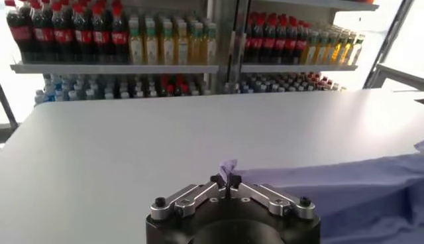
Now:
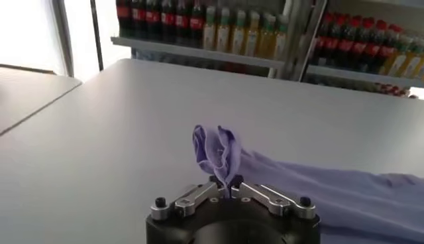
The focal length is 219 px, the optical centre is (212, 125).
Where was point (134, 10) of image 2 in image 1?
[36, 30]
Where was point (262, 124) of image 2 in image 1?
[227, 160]
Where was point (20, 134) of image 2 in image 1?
out of view
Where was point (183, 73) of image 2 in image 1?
[124, 110]
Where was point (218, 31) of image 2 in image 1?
[147, 44]
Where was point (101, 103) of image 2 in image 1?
[31, 185]
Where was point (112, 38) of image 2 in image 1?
[13, 66]
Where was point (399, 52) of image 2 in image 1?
[310, 44]
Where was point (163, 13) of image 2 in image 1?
[77, 31]
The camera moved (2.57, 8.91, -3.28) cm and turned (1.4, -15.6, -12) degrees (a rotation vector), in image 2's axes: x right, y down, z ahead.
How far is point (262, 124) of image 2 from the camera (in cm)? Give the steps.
Same point in image 1: (227, 160)
Lens distortion: small
With the camera's turn undone = (227, 160) rotated by (-1.4, 15.6, 12) degrees = (280, 177)
Disparity in y = 177 − 124 = 53 px
Pixels from centre = 177 − 125 = 52 px
Depth = (focal length × move down − pixels from centre × move ahead) / disparity = (219 × 8.91 − 52 × (-3.28)) / 53 = (1951.29 − (-170.56)) / 53 = 2121.85 / 53 = 40.0 cm
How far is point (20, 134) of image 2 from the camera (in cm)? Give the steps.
Same point in image 1: out of view, so can't triangulate
Depth by eye ≈ 29.8 cm
